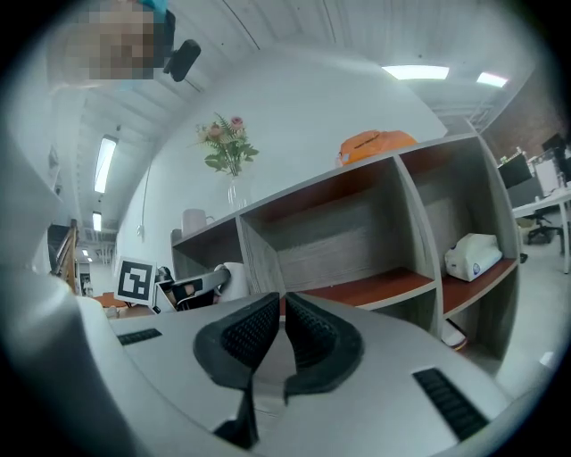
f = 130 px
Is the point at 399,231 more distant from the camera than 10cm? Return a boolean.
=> True
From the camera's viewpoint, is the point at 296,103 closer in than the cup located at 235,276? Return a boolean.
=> False
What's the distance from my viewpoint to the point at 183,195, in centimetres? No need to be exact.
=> 62
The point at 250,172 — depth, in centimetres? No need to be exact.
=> 45
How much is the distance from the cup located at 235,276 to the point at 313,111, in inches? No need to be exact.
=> 22
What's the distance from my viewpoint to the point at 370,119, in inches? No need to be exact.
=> 12
